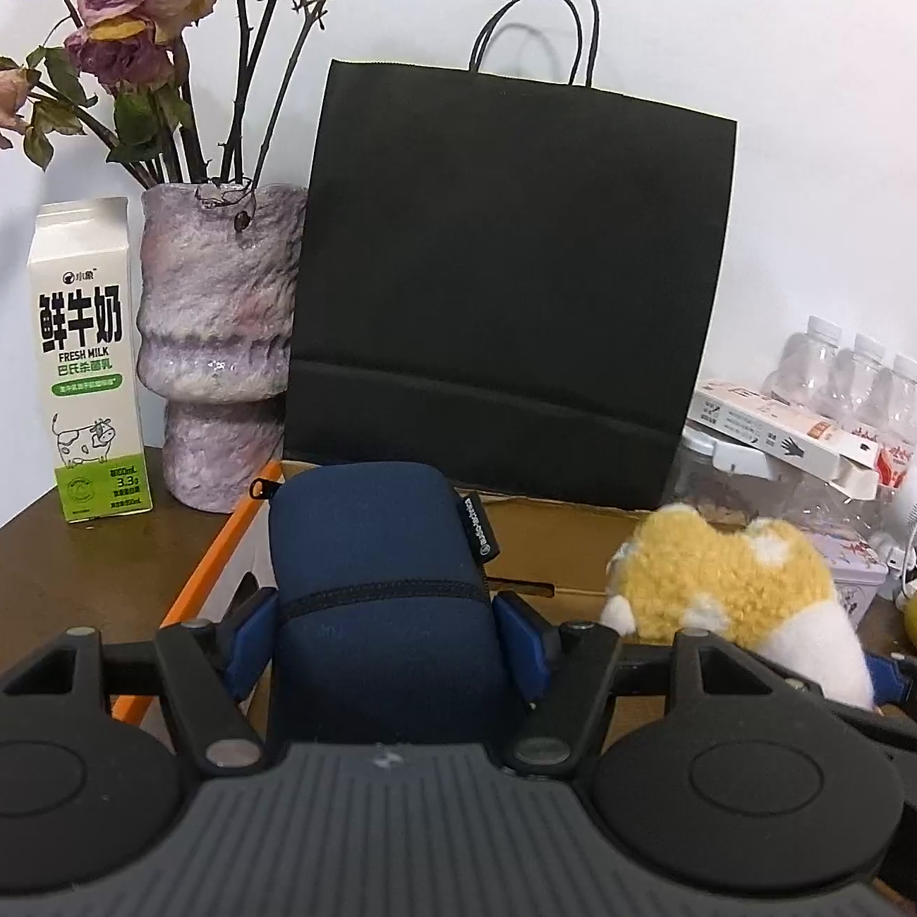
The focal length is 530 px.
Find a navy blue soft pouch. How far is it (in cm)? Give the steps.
Pixel: (379, 563)
Edges: (278, 606), (491, 602)
Span in the image = sqrt((491 - 278)^2 + (606 - 602)^2) = 213 px
Actual span ≈ 5.9 cm
Depth = focal length * actual span / span in the image = 530 * 5.9 / 213 = 14.7 cm
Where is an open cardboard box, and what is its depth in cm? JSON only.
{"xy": [563, 535], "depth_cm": 31.9}
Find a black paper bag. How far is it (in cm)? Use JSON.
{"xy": [506, 297], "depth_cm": 28.7}
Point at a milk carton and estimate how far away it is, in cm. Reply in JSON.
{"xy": [87, 354], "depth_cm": 30.5}
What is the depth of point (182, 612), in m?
0.189
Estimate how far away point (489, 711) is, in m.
0.122
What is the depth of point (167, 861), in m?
0.038
